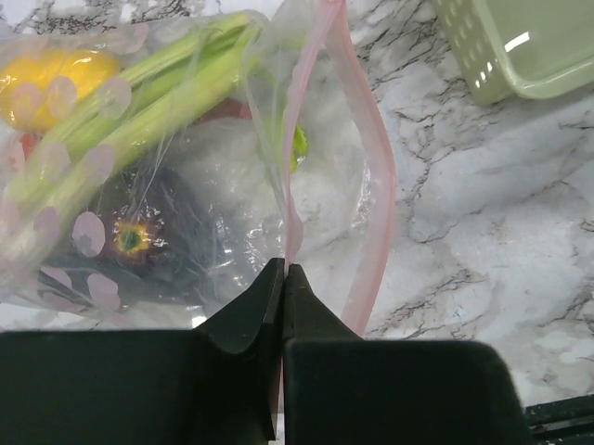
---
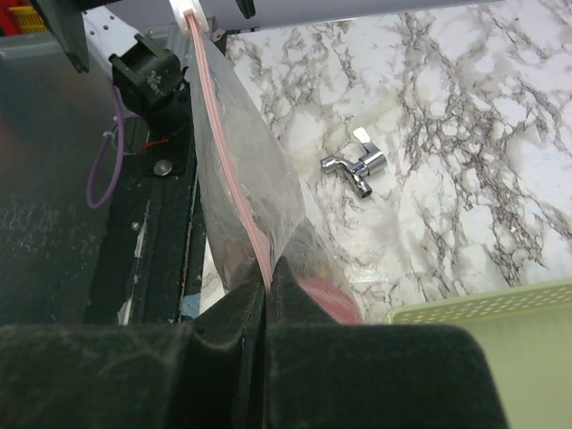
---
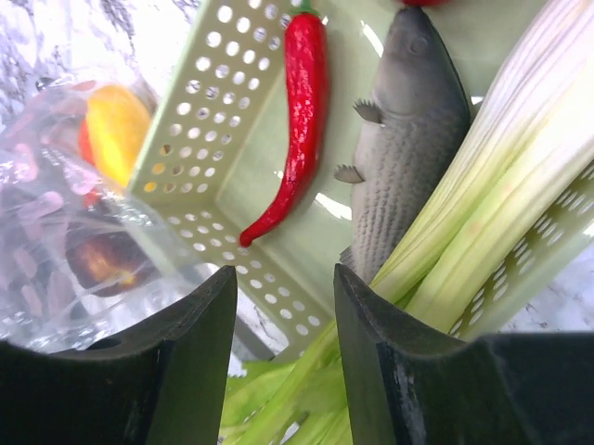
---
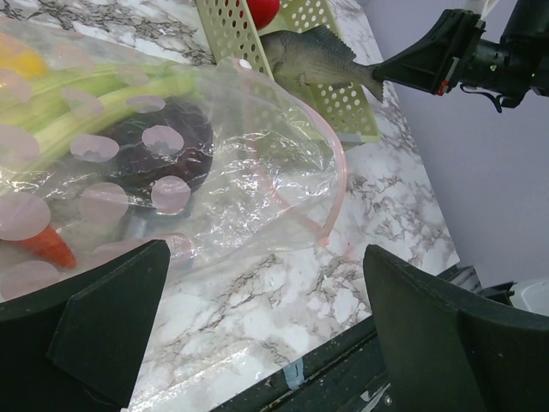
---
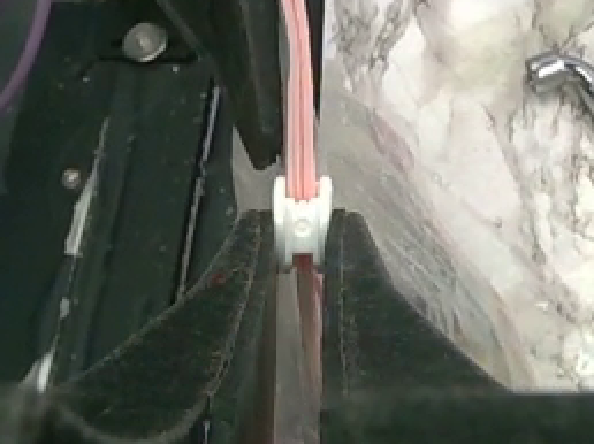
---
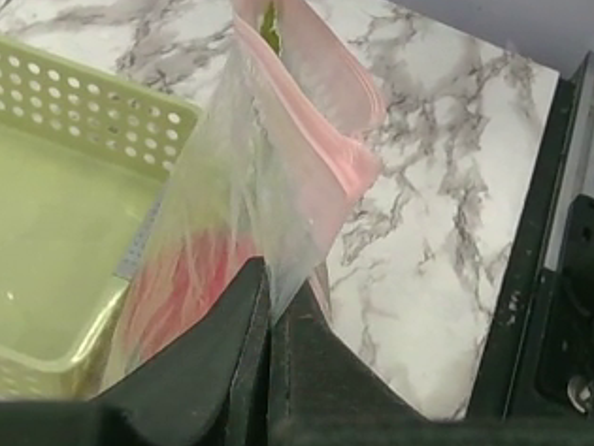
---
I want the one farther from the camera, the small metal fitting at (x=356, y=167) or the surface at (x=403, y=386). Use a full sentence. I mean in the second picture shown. For the small metal fitting at (x=356, y=167) versus the surface at (x=403, y=386), the deeper object is the small metal fitting at (x=356, y=167).
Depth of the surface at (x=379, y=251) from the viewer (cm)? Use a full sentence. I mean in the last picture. From where the picture was taken, the surface at (x=379, y=251) is about 55.8 cm away.
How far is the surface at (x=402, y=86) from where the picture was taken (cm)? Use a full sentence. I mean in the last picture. The z-distance from the camera to the surface at (x=402, y=86) is 68.0 cm.
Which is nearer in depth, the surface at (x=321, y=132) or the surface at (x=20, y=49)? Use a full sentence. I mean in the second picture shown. Out of the surface at (x=321, y=132) and the surface at (x=20, y=49), closest to the camera is the surface at (x=321, y=132).
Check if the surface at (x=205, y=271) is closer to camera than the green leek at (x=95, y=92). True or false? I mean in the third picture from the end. false
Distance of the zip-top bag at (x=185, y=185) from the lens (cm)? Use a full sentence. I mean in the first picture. The depth of the zip-top bag at (x=185, y=185) is 28.2 cm.
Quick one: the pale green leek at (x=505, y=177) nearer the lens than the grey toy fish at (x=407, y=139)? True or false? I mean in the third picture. true
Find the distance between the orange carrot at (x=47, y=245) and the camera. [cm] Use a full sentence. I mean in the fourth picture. The orange carrot at (x=47, y=245) has a depth from the camera of 18.1 cm.
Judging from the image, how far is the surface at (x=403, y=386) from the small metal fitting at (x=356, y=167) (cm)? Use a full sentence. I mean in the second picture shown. Measured point to point, the surface at (x=403, y=386) and the small metal fitting at (x=356, y=167) are 47.4 cm apart.
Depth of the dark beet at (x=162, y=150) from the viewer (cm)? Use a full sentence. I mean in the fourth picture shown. The dark beet at (x=162, y=150) has a depth from the camera of 21.6 cm.
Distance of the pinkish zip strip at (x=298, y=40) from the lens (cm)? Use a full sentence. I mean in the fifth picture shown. The range from the camera to the pinkish zip strip at (x=298, y=40) is 16.7 cm.
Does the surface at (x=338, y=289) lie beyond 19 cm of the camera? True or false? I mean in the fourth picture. true
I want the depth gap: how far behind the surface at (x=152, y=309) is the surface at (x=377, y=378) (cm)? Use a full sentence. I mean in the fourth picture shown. Relative to the camera, the surface at (x=377, y=378) is deeper than the surface at (x=152, y=309) by 31.7 cm.
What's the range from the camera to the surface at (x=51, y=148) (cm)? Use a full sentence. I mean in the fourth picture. The surface at (x=51, y=148) appears at a camera distance of 18.7 cm.
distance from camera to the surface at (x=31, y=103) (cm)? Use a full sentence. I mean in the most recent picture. The distance between the lens and the surface at (x=31, y=103) is 53.2 cm.
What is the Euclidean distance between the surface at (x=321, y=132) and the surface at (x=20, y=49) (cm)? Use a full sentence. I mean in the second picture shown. The Euclidean distance from the surface at (x=321, y=132) to the surface at (x=20, y=49) measures 71.3 cm.
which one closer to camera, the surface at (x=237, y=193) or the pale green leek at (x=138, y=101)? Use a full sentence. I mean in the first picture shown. Of the surface at (x=237, y=193) and the pale green leek at (x=138, y=101), the camera is closer to the pale green leek at (x=138, y=101).
